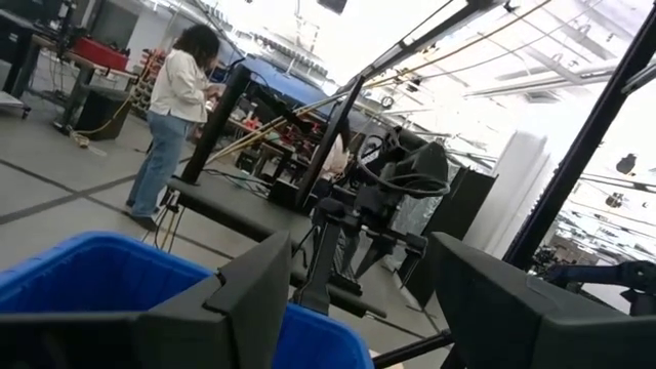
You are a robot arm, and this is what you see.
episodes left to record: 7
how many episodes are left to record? 7 episodes
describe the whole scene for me A tilted wrist-camera view of a busy indoor workspace, with dark gripper fingers in the foreground and a blue plastic bin at the lower left. Black robot hardware with looped cables stands in the middle among dark frame posts. Behind it, someone with dark curly hair, a white top and blue jeans stands on a grey floor near cluttered benches.
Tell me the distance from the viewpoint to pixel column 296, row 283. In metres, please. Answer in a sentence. Pixel column 296, row 283 is at a depth of 0.95 metres.
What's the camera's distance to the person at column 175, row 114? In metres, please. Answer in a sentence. Measured from the camera, the person at column 175, row 114 is 2.37 metres away.
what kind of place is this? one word lab
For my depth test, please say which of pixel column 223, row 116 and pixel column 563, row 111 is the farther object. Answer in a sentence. From the camera's viewpoint, the farther of pixel column 223, row 116 and pixel column 563, row 111 is pixel column 563, row 111.
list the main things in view gripper fingers, blue bin, black robot hardware, cables, frame posts, person, benches
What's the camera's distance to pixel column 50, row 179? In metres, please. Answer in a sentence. Along the camera's viewing axis, pixel column 50, row 179 is 2.50 metres out.
